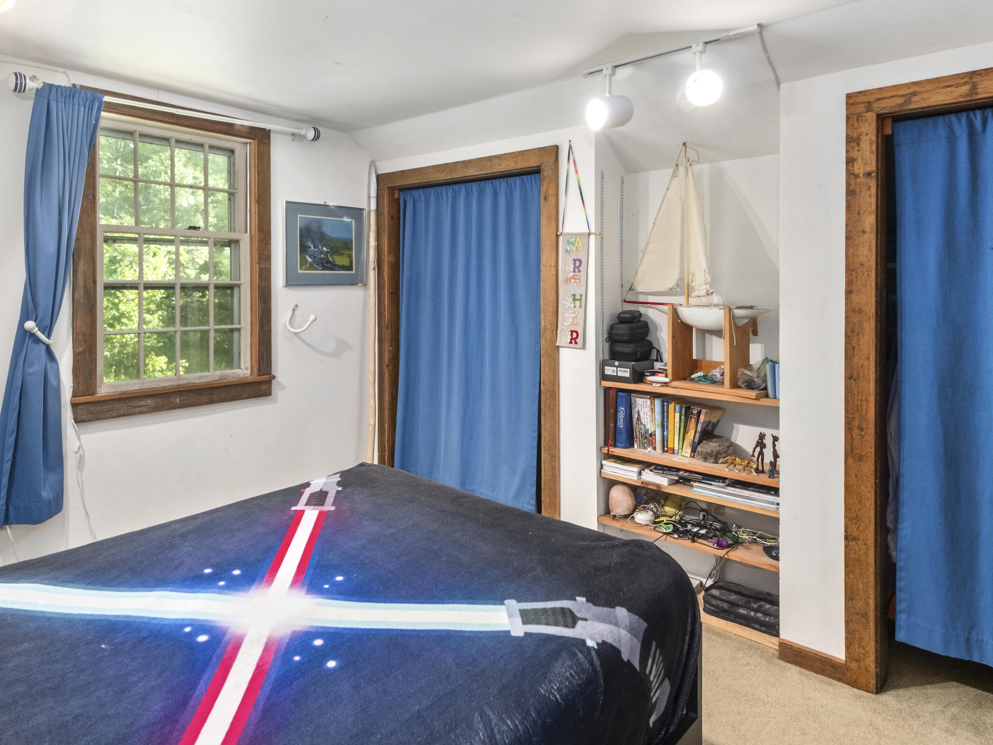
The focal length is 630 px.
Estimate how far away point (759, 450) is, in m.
2.243
